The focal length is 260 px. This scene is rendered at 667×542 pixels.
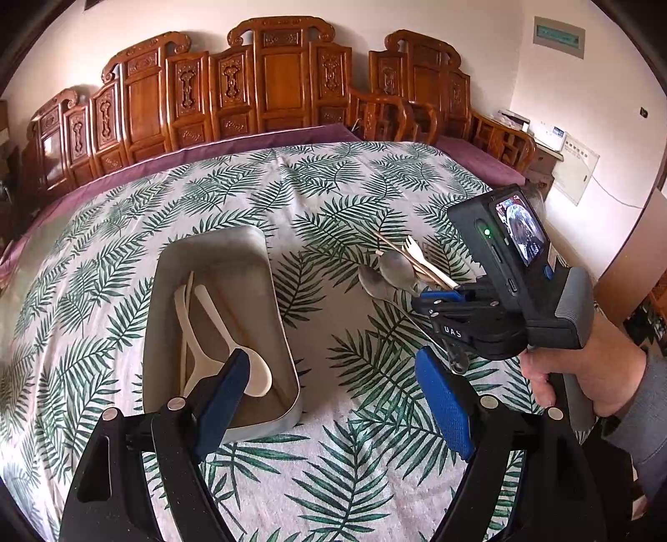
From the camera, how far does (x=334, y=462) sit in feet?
0.549

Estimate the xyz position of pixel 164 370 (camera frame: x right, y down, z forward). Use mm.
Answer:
(-148, 76, 180)

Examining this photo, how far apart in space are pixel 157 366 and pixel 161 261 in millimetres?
116

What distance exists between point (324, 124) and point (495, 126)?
0.972 m

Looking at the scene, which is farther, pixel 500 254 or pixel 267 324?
pixel 267 324

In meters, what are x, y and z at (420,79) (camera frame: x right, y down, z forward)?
(0.488, -1.152, 1.038)

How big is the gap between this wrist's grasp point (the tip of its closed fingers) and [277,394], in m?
0.106

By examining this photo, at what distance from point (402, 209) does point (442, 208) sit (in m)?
0.084

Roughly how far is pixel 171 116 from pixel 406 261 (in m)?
1.269

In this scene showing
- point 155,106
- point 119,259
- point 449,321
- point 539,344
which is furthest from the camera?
point 155,106

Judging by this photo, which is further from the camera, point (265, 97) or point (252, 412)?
point (265, 97)

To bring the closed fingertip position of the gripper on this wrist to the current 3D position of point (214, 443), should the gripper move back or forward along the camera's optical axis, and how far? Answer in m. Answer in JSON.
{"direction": "back", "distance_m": 0.060}

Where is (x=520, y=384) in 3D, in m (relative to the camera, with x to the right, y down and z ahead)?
(0.205, 0.110, 0.211)

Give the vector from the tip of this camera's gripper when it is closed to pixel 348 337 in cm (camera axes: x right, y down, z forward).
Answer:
(1.5, 1.8, 11.6)

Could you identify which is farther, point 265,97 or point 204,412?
point 265,97

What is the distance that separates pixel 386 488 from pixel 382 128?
102.9 centimetres

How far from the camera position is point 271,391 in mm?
205

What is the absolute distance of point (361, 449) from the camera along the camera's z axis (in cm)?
17.6

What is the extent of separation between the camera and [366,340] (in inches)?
9.64

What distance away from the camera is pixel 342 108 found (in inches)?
42.33

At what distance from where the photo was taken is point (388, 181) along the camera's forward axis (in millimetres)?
477

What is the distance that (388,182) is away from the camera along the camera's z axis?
47.4 cm

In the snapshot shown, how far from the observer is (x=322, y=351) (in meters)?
0.235

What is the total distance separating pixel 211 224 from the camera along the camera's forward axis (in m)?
0.355

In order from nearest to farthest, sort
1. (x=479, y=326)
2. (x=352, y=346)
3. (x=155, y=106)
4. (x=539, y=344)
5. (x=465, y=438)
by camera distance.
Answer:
(x=465, y=438)
(x=539, y=344)
(x=479, y=326)
(x=352, y=346)
(x=155, y=106)

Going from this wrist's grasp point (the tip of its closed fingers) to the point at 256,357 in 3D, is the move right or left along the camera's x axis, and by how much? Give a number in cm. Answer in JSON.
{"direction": "left", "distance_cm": 6.6}

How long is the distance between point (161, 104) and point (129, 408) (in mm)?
1312
